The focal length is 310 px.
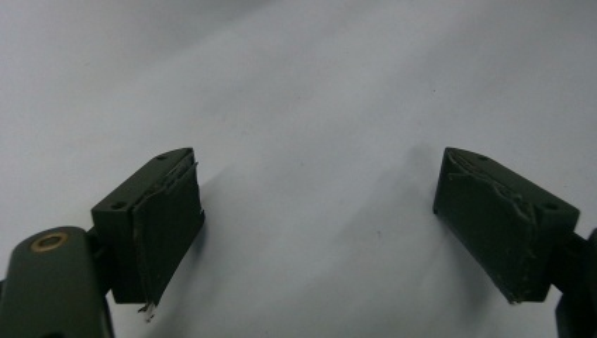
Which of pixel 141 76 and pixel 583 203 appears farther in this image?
pixel 141 76

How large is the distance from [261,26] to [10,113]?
0.357 ft

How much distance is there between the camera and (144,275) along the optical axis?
66 millimetres

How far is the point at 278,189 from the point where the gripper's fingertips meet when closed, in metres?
0.018

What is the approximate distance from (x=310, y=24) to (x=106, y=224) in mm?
122

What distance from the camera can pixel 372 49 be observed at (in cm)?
13.6

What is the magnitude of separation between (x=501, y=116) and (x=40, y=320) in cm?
14.8

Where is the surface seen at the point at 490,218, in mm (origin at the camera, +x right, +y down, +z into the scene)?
(45, 12, 71)

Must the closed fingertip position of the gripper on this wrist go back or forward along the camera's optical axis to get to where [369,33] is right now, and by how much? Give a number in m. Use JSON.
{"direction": "forward", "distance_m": 0.029}

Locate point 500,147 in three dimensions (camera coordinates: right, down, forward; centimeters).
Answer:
(7.7, -0.8, 11.5)

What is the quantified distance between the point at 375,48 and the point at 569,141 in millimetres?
85

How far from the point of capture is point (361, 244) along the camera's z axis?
9.9cm

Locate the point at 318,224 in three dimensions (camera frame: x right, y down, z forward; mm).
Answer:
(7, 18, 102)

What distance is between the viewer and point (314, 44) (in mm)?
137

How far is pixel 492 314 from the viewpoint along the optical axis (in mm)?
90

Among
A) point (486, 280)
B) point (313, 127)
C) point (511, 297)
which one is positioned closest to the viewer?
point (511, 297)

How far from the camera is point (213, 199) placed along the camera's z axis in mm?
105

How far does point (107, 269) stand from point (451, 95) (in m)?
0.131

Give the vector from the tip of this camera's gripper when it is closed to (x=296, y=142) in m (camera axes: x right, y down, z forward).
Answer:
(-0.011, -0.012, 0.004)

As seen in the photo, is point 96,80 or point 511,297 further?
point 96,80

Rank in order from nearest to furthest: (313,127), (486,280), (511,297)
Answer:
(511,297) < (486,280) < (313,127)

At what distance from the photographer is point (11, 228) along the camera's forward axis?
0.100 meters

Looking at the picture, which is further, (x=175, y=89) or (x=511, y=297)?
(x=175, y=89)

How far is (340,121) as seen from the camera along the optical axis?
12.0 centimetres

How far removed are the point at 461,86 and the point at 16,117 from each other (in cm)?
18.0

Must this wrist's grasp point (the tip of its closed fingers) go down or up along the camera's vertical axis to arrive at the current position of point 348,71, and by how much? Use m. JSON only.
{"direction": "up", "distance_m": 0.044}

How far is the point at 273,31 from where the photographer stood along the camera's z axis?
141 mm
